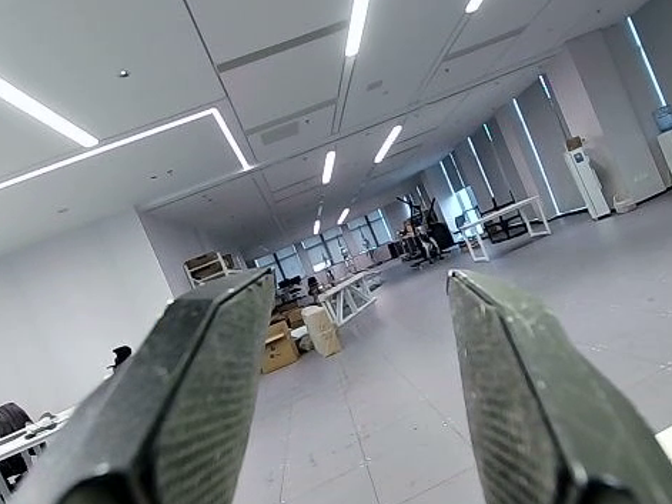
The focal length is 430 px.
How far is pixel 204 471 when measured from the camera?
7.3 centimetres

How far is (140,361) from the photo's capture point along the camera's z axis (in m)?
0.070

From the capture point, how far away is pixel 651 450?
58 millimetres

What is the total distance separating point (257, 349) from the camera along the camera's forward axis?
9.2cm

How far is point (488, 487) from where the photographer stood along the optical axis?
7.2cm

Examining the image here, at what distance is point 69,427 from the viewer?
0.224 feet
